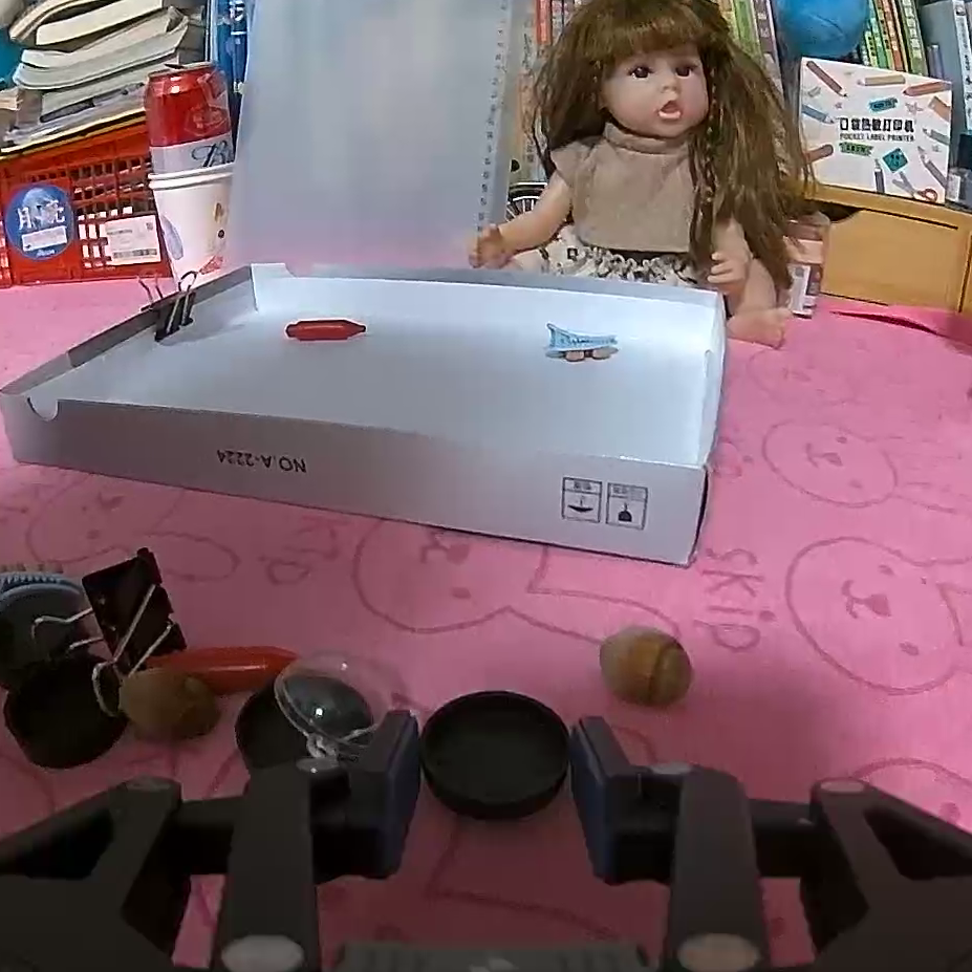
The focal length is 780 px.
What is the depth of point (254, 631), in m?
0.22
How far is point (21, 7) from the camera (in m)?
0.54
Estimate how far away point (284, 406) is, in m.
0.35
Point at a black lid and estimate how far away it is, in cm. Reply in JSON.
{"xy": [496, 755], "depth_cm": 15.9}
